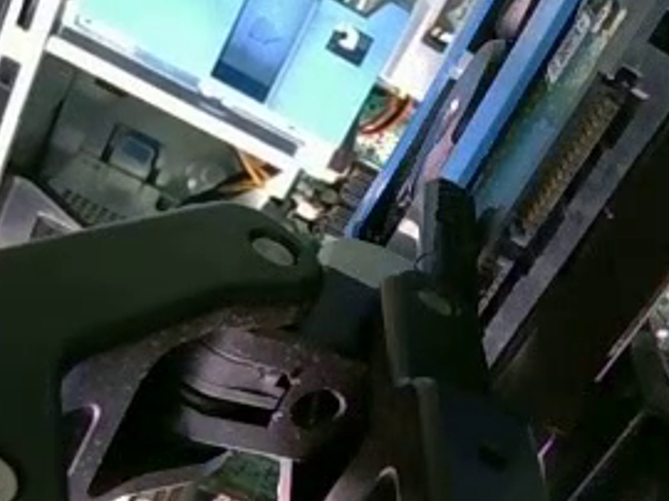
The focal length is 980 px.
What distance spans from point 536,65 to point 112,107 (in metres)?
0.35

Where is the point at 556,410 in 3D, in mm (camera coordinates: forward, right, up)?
(133, 31, -22)

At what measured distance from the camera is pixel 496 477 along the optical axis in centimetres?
8.8

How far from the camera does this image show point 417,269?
0.415 ft

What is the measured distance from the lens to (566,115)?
132 millimetres

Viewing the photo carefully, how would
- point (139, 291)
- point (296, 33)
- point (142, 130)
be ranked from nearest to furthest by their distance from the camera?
point (139, 291)
point (296, 33)
point (142, 130)

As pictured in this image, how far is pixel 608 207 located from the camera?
4.86 inches

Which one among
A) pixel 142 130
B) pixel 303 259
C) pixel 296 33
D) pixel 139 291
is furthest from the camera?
pixel 142 130

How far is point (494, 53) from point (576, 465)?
0.07 meters

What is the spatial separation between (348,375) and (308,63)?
0.599 feet

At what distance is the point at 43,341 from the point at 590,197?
0.07 metres

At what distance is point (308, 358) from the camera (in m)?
0.11

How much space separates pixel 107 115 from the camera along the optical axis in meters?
0.47

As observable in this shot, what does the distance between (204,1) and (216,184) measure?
20.1 cm

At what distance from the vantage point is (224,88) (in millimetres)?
291

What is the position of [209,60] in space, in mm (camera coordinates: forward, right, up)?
(287, -34, 52)

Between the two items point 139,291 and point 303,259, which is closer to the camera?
point 139,291

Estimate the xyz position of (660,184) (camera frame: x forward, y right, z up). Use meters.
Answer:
(0.120, 0.041, 0.008)

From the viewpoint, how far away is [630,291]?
127 mm

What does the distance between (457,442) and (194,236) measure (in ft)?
0.13

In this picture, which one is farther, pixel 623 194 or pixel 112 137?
pixel 112 137

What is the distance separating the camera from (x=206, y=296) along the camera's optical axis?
0.10 m

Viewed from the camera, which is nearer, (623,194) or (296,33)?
(623,194)
